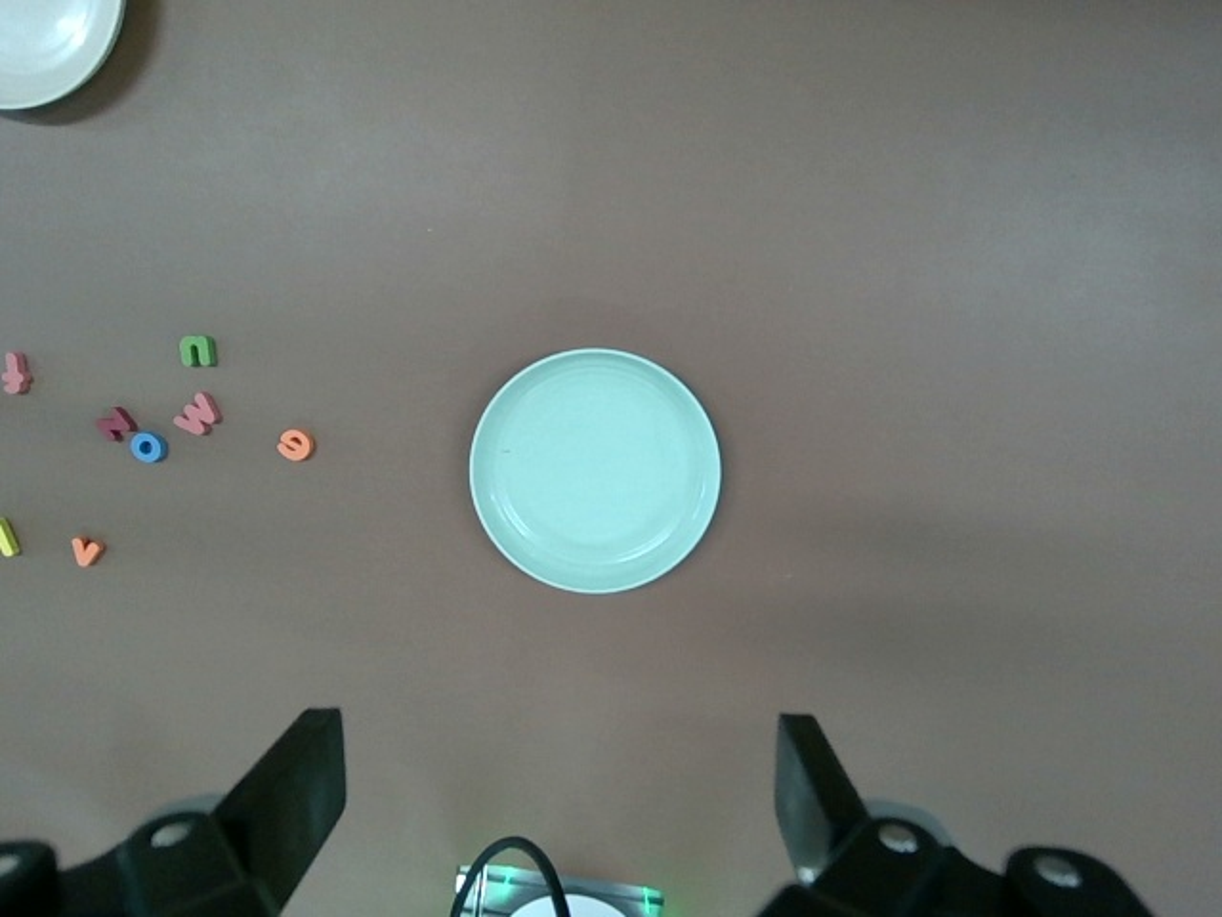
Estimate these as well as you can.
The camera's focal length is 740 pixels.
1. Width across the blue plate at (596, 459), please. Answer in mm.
Looks like 198 mm.
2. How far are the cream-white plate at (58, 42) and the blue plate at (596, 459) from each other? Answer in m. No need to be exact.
Just about 0.50 m.
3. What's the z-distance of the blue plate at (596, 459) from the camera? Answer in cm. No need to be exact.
That's 60 cm.
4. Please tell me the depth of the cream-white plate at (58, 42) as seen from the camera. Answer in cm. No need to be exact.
The camera is 54 cm from the cream-white plate at (58, 42).
